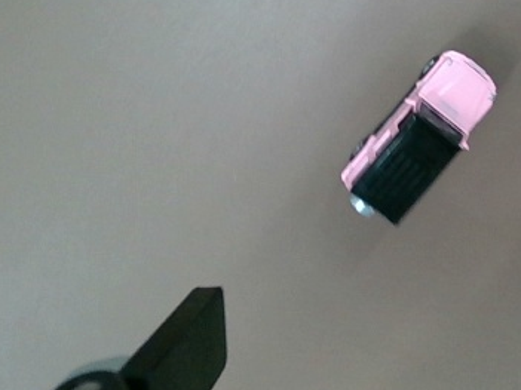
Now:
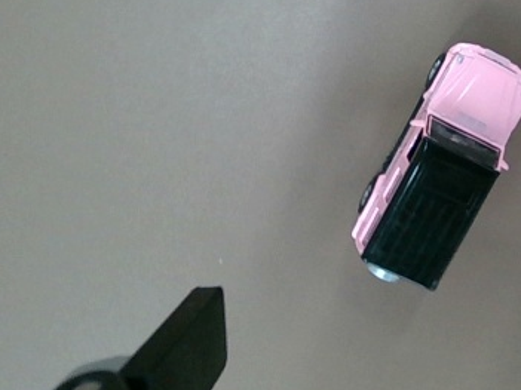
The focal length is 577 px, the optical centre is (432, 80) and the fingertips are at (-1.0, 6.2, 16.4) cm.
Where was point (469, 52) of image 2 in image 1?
[457, 59]
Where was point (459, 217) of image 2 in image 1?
[427, 175]
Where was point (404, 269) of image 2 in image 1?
[379, 205]
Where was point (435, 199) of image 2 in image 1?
[412, 159]
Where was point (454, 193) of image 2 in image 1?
[427, 157]
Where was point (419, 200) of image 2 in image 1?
[400, 157]
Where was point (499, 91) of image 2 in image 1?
[472, 91]
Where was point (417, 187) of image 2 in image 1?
[401, 147]
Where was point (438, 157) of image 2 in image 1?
[422, 129]
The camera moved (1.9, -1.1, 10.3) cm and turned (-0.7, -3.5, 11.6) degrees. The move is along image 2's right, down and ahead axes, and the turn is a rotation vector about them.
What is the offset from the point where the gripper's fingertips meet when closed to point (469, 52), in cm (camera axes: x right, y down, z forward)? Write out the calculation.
Match in image 1: (457, 59)
Lens distortion: small
With the camera's turn undone = (457, 59) rotated by (0.7, 3.5, -11.6) degrees = (487, 44)
Parallax in x = 487 − 469 = 18 px
Pixels from centre = 487 − 432 = 55 px
Depth = (focal length × move right − pixels from centre × move ahead) / parallax = (577 × 1.9 − 55 × 10.3) / 18 = (1096.3 − 566.5) / 18 = 529.8 / 18 = 29.4 cm
Right of the camera = (x − centre x) × depth / focal length = (469 − 432) × 29.4 / 577 = 1.9 cm
Down from the camera = (y − centre y) × depth / focal length = (52 − 80) × 29.4 / 577 = -1.4 cm
Offset = (right, down, depth) − fingertips = (1.9, -1.4, 29.4) − (-1.0, 6.2, 16.4) = (2.9, -7.6, 13.0) cm
Between the fingers? no
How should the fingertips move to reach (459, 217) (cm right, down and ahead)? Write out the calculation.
Match in image 1: (427, 175)
Lens distortion: small
With the camera's turn undone = (427, 175) rotated by (0.7, 3.5, -11.6) degrees = (481, 164)
Parallax in y = 164 − 217 = -53 px
Pixels from centre = 164 − 80 = 84 px
Depth = (focal length × move down − pixels from centre × move ahead) / parallax = (577 × (-1.1) − 84 × 10.3) / (-53) = (-634.7 − 865.2) / (-53) = -1499.9 / (-53) = 28.3 cm
Right of the camera = (x − centre x) × depth / focal length = (459 − 432) × 28.3 / 577 = 1.3 cm
Down from the camera = (y − centre y) × depth / focal length = (217 − 80) × 28.3 / 577 = 6.7 cm
Offset = (right, down, depth) − fingertips = (1.3, 6.7, 28.3) − (-1.0, 6.2, 16.4) = (2.3, 0.5, 11.9) cm
Between the fingers? no
